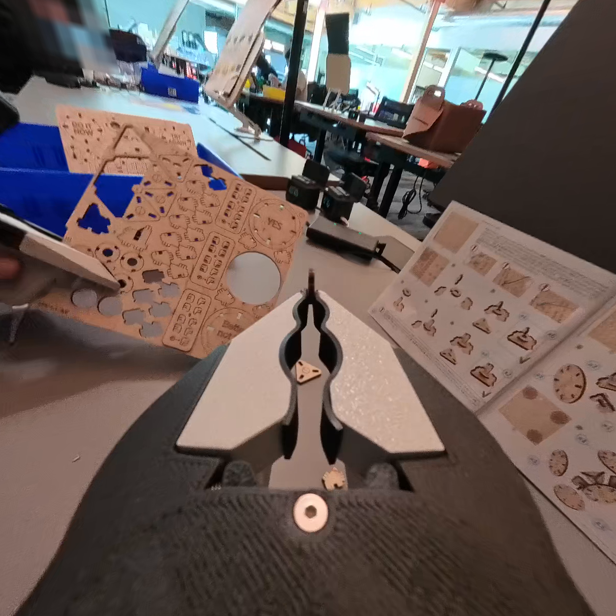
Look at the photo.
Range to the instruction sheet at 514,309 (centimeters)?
Roughly 26.6 cm.
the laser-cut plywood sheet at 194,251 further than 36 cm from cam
no
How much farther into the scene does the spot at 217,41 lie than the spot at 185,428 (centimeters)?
I'd say 457.2 cm.
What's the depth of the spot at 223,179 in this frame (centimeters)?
Around 26.6 cm.
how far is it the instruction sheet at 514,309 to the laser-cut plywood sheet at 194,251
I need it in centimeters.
Estimated: 30.4 cm.
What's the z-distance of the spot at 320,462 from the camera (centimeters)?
21.8 cm or so.
